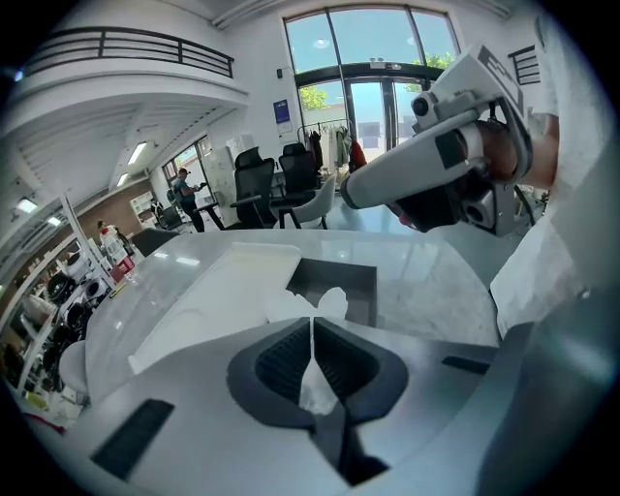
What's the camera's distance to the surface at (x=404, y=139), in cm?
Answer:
224.2
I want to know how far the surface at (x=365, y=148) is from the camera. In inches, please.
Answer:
101.2
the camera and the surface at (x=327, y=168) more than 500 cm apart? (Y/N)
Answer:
N
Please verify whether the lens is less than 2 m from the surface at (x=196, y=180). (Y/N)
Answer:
N
